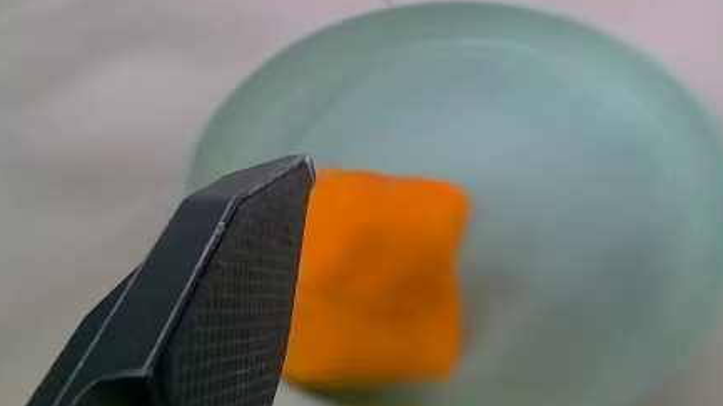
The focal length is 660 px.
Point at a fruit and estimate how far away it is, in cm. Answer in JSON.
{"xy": [374, 276], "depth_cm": 20.1}
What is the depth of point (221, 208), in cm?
7.6
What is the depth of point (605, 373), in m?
0.210
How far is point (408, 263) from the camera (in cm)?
20.6
